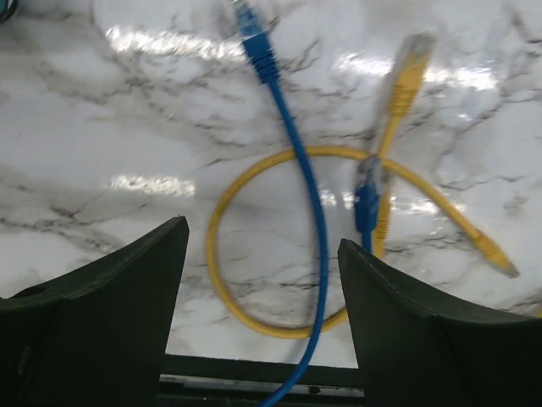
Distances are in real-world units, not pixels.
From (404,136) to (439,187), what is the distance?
0.135 ft

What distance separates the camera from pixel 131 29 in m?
0.170

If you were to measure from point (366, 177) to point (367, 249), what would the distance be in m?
0.045

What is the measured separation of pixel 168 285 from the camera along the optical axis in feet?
0.435

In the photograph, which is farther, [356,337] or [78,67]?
[78,67]

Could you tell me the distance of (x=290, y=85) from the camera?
18.3cm

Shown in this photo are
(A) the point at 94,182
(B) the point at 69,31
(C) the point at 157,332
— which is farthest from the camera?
(A) the point at 94,182

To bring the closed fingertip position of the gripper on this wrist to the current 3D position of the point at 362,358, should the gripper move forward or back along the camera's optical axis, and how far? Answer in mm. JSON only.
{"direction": "back", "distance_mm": 38}

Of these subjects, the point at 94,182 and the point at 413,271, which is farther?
the point at 413,271

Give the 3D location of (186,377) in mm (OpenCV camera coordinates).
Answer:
(-65, 127, 246)

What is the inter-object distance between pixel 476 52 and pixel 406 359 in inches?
7.13

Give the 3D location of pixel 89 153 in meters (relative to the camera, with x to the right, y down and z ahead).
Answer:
(-0.106, -0.031, 0.190)

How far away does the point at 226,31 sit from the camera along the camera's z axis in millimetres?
173

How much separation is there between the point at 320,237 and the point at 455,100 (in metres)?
0.112

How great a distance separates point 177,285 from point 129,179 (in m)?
0.084

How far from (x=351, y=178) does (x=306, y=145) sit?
3.5cm

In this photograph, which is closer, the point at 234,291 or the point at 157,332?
the point at 157,332

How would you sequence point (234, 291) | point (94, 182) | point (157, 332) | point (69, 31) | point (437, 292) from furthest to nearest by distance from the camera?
1. point (234, 291)
2. point (94, 182)
3. point (69, 31)
4. point (157, 332)
5. point (437, 292)

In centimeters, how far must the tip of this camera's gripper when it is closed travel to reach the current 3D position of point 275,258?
6.9

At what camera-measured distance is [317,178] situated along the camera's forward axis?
201 mm

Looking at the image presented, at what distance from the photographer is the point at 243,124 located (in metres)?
0.188

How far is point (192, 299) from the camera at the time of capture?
0.223 metres

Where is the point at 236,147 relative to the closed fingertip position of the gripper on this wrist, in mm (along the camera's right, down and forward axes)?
(-15, -54, 43)

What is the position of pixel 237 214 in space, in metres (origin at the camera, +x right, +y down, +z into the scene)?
(-0.022, 0.005, 0.206)

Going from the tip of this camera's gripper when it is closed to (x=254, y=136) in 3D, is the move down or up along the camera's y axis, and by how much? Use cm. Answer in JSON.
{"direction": "up", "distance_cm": 5.9}

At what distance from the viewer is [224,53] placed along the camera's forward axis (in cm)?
17.6

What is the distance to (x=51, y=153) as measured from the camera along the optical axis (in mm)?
189
